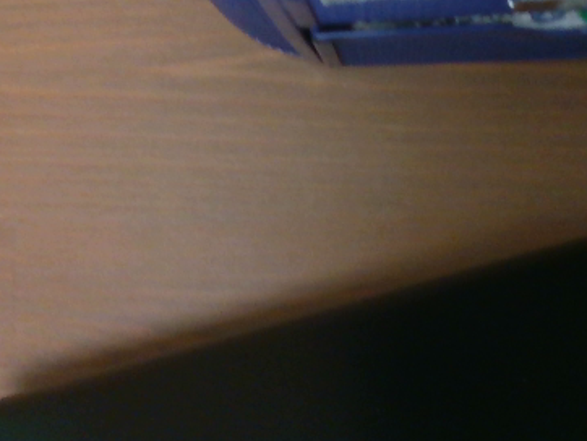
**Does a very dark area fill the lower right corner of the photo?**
Yes, it does.

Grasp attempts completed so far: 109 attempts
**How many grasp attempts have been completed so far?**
109 attempts

**Depth estimate for pixel (472, 182), please. Roughly is fine. Tell me briefly.**
259 millimetres.

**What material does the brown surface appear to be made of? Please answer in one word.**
Wood

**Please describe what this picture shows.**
The picture shows a blurry view of a brown wood-grain surface with part of a blue object at the top and a very dark area at the bottom.

**From where the camera stands, is the point at (526, 13) or pixel (244, 357) closer? Answer in a sentence.**
The closer one is the point at (526, 13).

